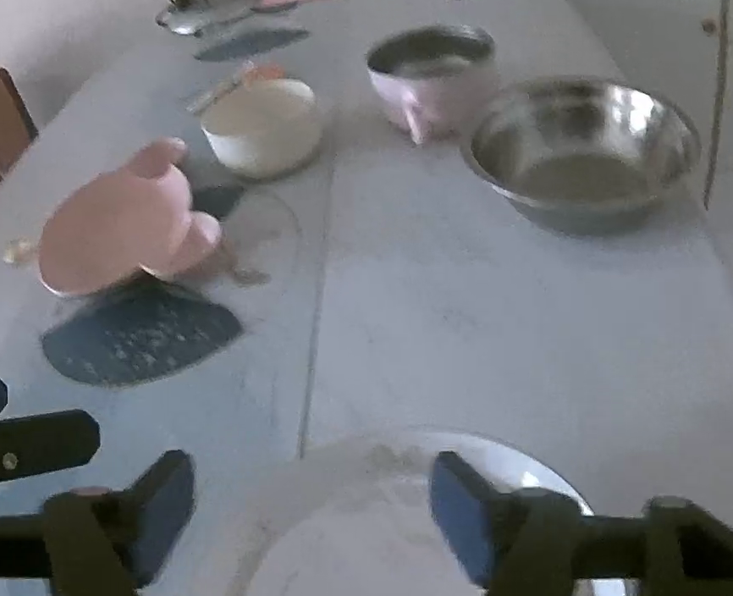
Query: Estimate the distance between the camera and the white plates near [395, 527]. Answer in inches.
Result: Approx. 12.0 inches.
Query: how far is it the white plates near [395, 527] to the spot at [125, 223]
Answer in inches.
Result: Approx. 16.8 inches.
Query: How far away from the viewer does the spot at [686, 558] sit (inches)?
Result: Approx. 3.1 inches.
